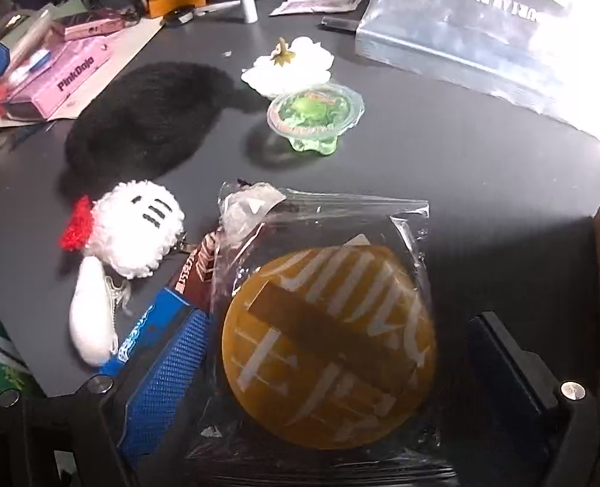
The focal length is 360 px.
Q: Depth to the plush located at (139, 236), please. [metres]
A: 0.134 m
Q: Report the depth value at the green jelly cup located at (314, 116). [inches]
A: 6.6 in
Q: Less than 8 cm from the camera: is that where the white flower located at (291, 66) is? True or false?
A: False
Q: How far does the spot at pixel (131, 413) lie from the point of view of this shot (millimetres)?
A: 69 mm
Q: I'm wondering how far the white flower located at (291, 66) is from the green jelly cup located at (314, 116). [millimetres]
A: 54 mm
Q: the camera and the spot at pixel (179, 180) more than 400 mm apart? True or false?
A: False
